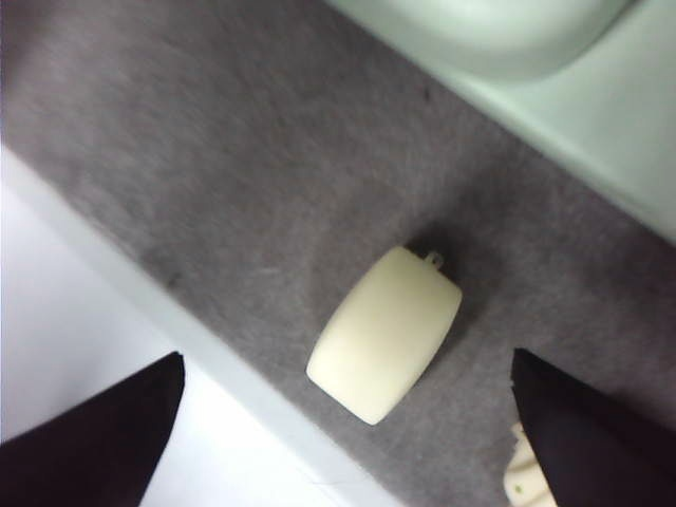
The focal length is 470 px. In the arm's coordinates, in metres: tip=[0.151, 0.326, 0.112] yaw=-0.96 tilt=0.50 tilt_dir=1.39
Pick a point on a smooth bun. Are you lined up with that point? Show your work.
Smooth bun: pixel (386, 333)
Spot straight below the gripper: (390, 338)
Offset right in the image ≈ -0.002 m
Offset up in the image ≈ 0.001 m
Image right, in the arm's axes = (cos(yaw), sin(yaw)) = (cos(-0.96), sin(-0.96)) = (0.574, -0.819)
Image up, in the arm's axes = (-sin(yaw), cos(yaw)) = (0.819, 0.574)
Move = offset right · image right + offset up · image up = -0.002 · (0.574, -0.819) + 0.001 · (0.819, 0.574) = (0.000, 0.002) m
Target = tip + move = (0.151, 0.326) + (0.000, 0.002) = (0.151, 0.328) m
Length of the move = √(0.000² + 0.002²) = 0.002 m
Lined up (within 0.02 m)? 0.002 < 0.02, so yes
